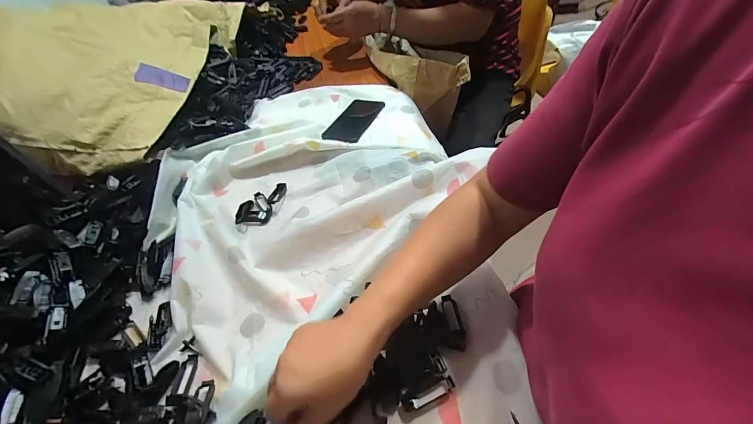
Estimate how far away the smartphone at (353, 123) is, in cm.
66.6
